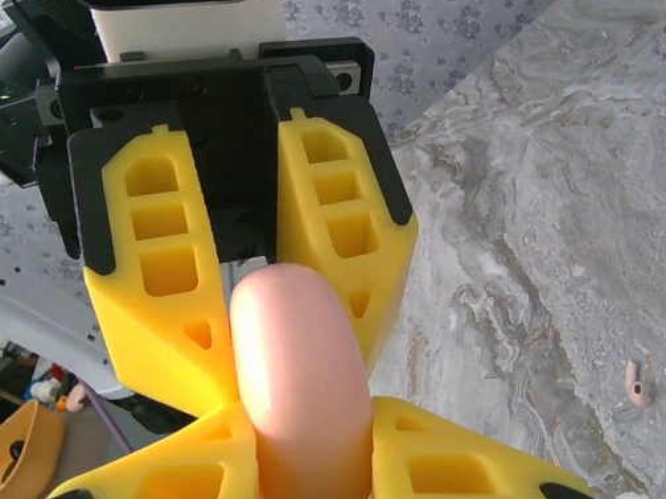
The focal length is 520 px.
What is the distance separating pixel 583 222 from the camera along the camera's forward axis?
1.506 ft

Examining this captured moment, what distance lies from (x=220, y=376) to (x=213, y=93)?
7.7cm

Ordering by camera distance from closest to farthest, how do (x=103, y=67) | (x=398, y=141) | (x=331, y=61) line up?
(x=103, y=67)
(x=331, y=61)
(x=398, y=141)

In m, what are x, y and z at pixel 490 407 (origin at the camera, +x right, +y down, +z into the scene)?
(0.125, 0.125, 0.419)

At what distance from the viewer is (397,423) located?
0.273ft

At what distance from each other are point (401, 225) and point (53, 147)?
100mm

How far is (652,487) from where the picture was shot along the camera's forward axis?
0.325 meters

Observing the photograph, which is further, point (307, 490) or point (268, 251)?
point (268, 251)

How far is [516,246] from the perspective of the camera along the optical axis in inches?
19.32

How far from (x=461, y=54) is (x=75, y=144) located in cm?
72.4

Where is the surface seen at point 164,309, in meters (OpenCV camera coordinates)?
(-0.032, 0.011, 0.096)

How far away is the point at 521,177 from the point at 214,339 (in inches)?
19.61

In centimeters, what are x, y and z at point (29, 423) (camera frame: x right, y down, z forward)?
(-51.4, 29.5, 85.3)

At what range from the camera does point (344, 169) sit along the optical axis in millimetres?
120

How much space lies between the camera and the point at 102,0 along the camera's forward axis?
0.356 feet

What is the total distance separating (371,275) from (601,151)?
46.1 cm

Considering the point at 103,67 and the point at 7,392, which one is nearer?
the point at 103,67

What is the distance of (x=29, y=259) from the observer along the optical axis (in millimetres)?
779

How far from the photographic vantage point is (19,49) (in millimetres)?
240

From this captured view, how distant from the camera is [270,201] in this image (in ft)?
0.494

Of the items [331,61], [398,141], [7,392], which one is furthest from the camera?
[7,392]

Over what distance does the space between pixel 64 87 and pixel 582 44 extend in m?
0.615

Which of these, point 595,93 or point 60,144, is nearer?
point 60,144
